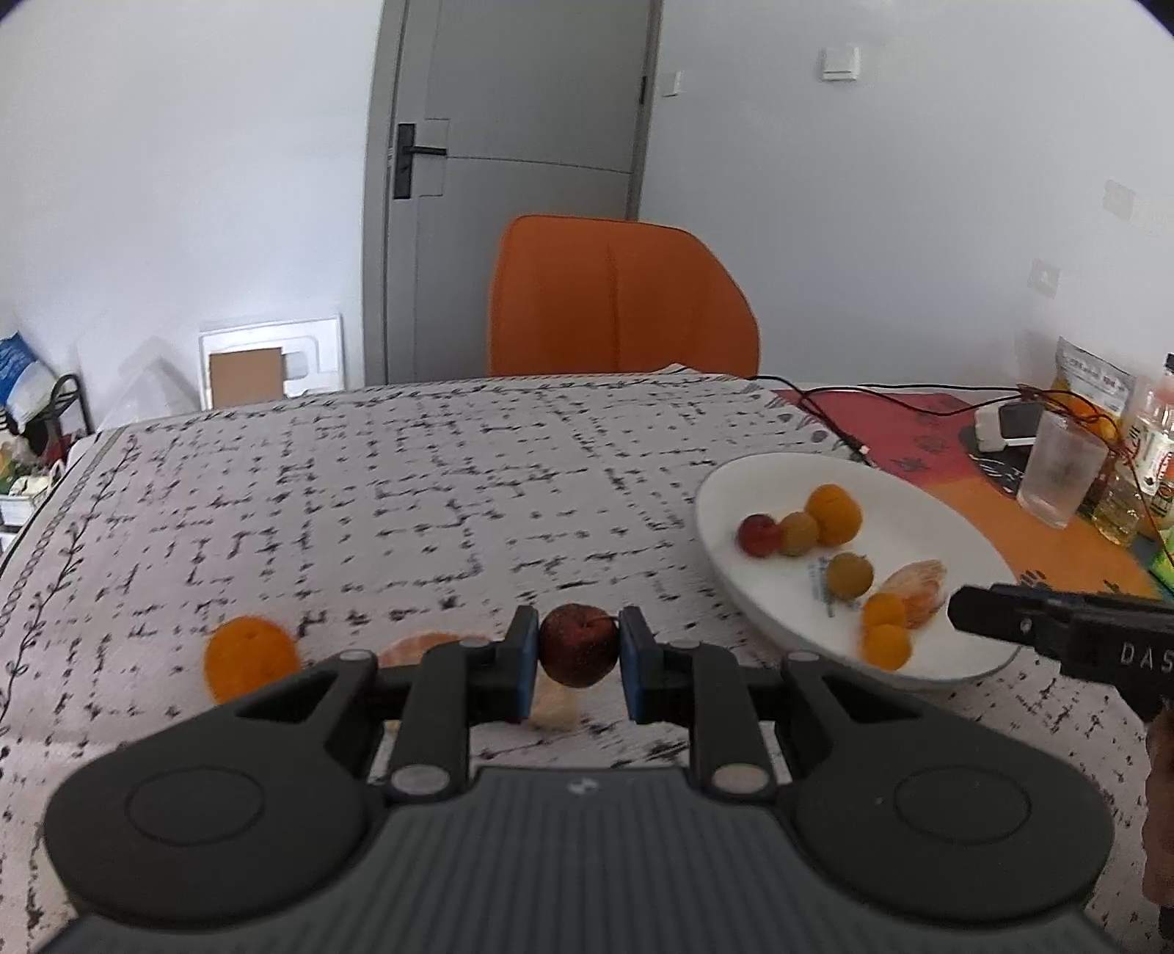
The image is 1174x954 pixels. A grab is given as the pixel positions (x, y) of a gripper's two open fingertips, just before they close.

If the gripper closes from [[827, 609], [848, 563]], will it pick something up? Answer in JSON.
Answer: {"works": true}

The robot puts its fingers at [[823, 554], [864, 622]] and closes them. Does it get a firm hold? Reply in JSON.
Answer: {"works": false, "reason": "blocked"}

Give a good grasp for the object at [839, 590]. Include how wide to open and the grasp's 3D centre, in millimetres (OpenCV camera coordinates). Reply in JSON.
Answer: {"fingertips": [[814, 580], [874, 591]], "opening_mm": 38, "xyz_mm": [145, 53, 275]}

